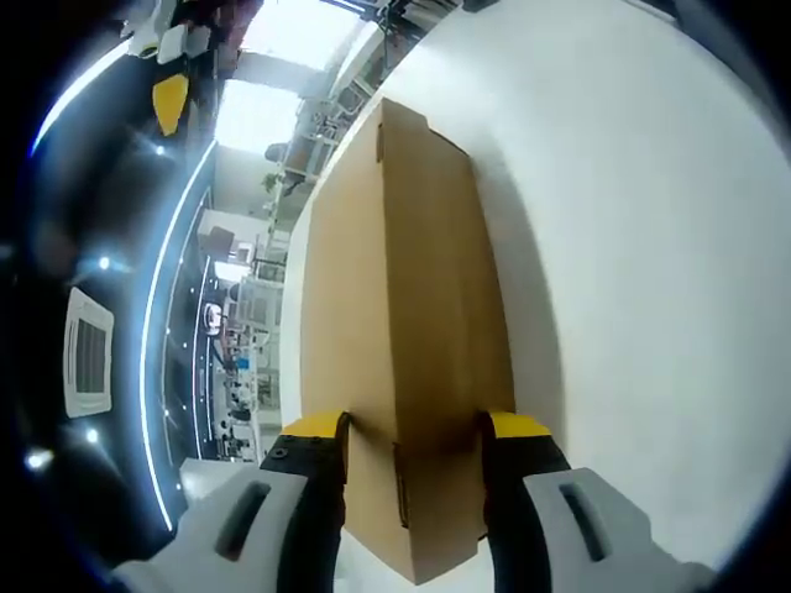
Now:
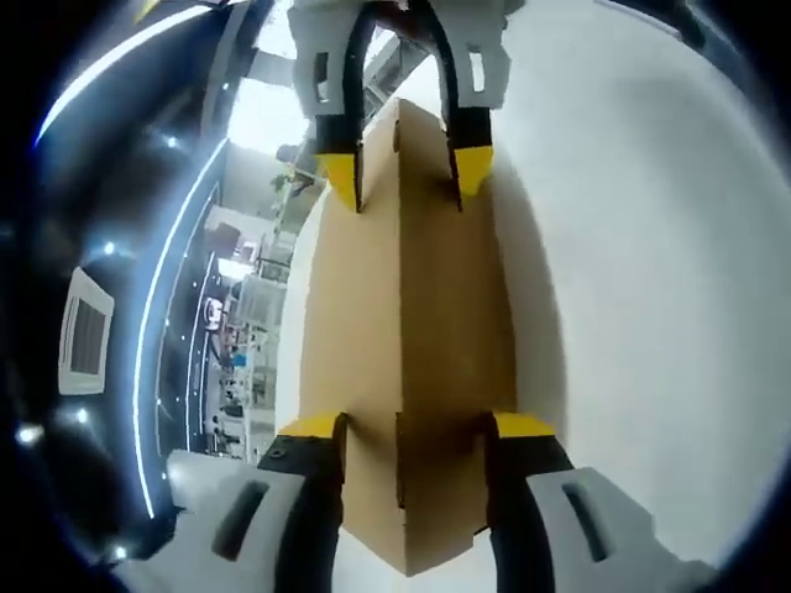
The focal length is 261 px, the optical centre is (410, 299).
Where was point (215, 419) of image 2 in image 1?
[223, 424]
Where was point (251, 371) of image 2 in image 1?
[255, 373]
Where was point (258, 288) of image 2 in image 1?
[256, 289]
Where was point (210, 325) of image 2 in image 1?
[211, 330]
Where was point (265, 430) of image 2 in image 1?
[273, 431]
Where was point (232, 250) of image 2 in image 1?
[228, 252]
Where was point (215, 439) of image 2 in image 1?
[225, 444]
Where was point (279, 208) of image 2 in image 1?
[272, 207]
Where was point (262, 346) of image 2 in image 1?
[264, 347]
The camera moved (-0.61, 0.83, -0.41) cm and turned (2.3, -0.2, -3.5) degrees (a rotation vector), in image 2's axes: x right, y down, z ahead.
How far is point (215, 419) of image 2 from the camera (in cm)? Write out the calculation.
Same point in image 1: (223, 424)
Lens distortion: too large to triangulate
Depth ≈ 409.6 cm
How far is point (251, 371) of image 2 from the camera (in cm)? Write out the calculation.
Same point in image 1: (255, 373)
Lens distortion: too large to triangulate
Depth ≈ 260.7 cm
